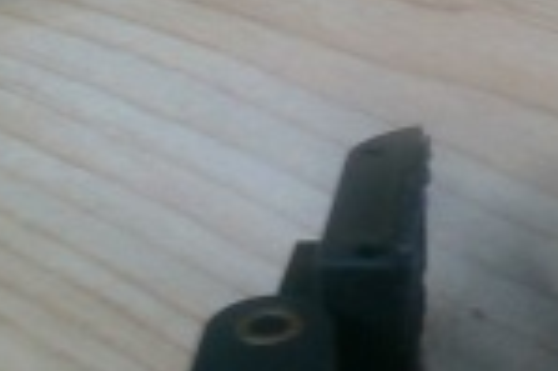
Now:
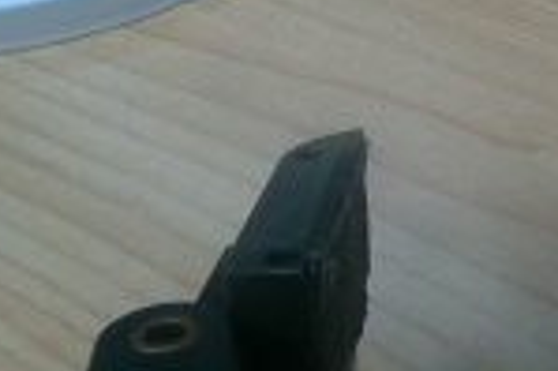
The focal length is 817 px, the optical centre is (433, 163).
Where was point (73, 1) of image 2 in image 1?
out of view
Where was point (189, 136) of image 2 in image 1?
[81, 16]
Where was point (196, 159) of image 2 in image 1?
[89, 37]
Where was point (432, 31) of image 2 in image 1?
out of view
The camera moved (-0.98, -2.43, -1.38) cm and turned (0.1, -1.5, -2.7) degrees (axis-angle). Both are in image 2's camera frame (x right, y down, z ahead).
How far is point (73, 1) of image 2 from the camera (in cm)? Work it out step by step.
In image 1: out of view, so can't triangulate
Estimated depth: about 17.2 cm
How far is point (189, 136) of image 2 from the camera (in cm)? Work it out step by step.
In image 1: (81, 16)
Lens distortion: small
Without the rotation = (81, 16) rotated by (-0.1, 1.5, 2.7) degrees = (113, 3)
Disparity in y = 3 - 136 = -133 px
Pixels from centre = 3 - 163 = -160 px
Depth = (focal length * move down - pixels from centre * move ahead) / disparity = (817 * (-2.43) - (-160) * (-1.38)) / (-133) = (-1985.31 - 220.8) / (-133) = -2206.11 / (-133) = 16.6 cm
